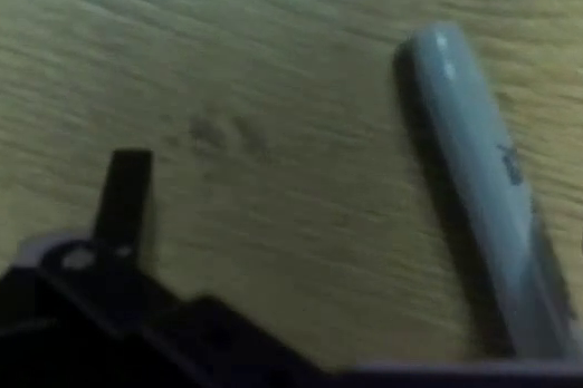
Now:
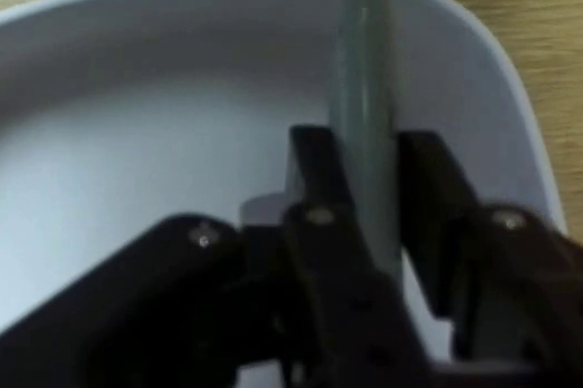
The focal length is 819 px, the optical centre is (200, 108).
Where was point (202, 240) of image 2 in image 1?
on the gripper
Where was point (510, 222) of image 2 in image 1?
on the gripper
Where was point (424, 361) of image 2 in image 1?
on the gripper
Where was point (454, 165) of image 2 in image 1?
on the gripper
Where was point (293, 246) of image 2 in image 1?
on the gripper
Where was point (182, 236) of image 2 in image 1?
on the gripper
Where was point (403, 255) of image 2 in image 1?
on the gripper
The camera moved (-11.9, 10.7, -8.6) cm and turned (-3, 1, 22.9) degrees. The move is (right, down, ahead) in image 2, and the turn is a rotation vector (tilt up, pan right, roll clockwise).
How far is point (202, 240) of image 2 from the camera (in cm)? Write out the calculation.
Same point in image 1: it moves with the camera, so can't triangulate
Depth by eye ≈ 11.8 cm
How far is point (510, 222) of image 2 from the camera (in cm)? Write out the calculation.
Same point in image 1: it moves with the camera, so can't triangulate
Depth by eye ≈ 12.6 cm
